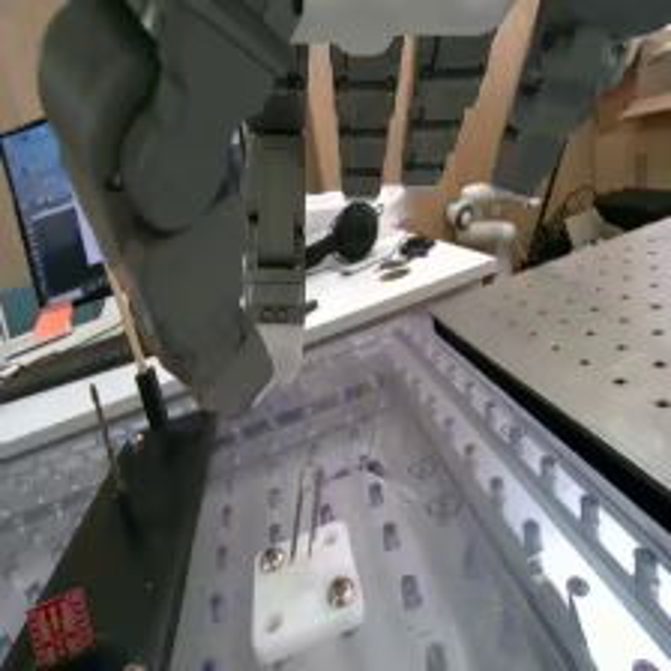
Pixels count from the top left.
**In the real world, how wide is the small white block at pixel (304,600)? Tell me briefly.**
Looks like 4cm.

**The small white block at pixel (304,600) and the black panel at pixel (148,525): which of them is farther from the lens? Tell me briefly.**
Probably the black panel.

